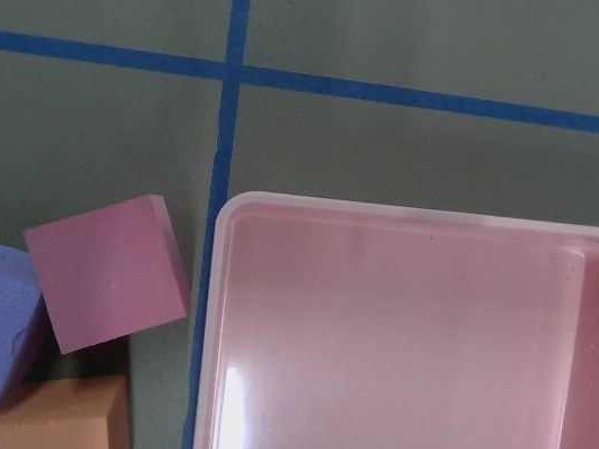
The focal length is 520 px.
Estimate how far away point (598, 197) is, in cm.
32.1
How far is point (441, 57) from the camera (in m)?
0.305
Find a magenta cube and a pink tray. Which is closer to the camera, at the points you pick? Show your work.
Magenta cube: at (112, 275), depth ~ 24.0 cm
Pink tray: at (402, 356), depth ~ 31.6 cm
Depths: 24.0 < 31.6
Answer: magenta cube
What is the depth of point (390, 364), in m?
0.315
